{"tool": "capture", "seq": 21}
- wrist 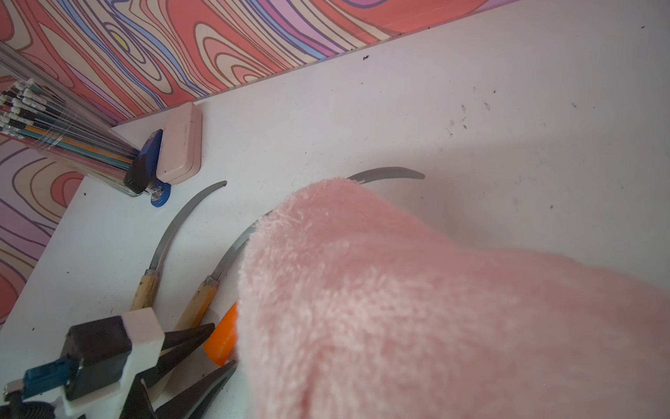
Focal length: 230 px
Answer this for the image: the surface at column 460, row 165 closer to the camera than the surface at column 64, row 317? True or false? True.
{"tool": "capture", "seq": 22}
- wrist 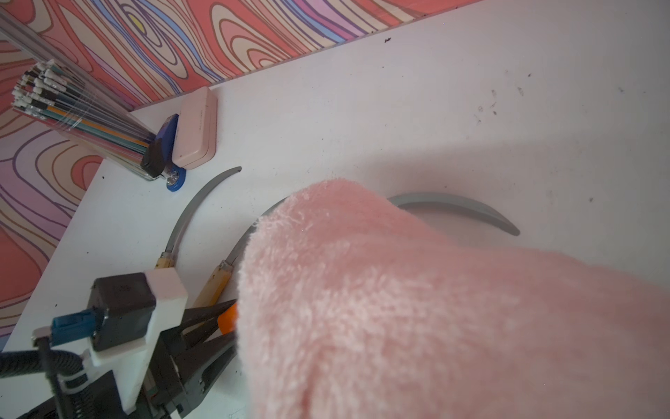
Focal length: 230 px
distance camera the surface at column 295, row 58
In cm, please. 46.4
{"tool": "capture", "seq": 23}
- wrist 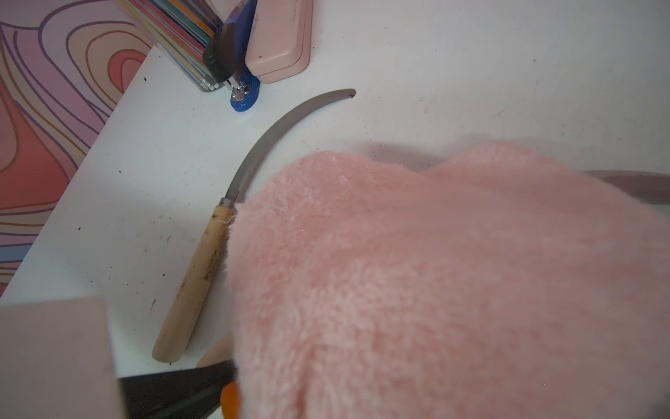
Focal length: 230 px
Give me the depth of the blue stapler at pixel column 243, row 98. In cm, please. 28.2
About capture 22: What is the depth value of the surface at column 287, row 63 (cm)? 44.1
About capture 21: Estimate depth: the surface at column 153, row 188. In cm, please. 40.4
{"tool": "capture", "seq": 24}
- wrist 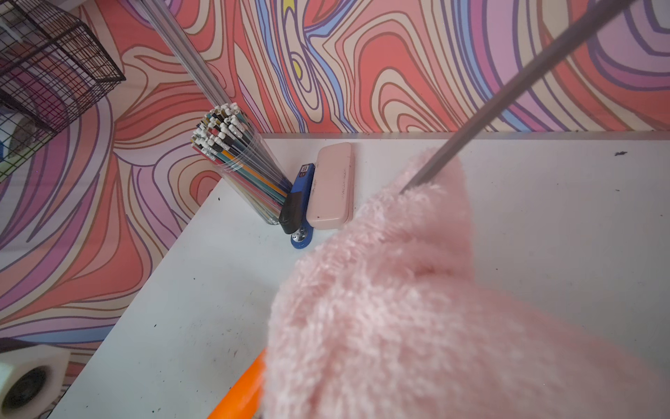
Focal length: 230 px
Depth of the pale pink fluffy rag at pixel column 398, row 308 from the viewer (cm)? 5.1
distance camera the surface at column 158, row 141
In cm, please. 54.0
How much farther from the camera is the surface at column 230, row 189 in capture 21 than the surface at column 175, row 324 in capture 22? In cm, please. 20.3
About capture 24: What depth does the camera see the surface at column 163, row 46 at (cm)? 52.0
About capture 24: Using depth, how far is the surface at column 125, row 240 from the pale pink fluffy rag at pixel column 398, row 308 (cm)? 65.4
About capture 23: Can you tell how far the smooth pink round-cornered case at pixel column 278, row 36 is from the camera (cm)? 25.9
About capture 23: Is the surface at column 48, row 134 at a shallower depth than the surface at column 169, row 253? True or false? False.
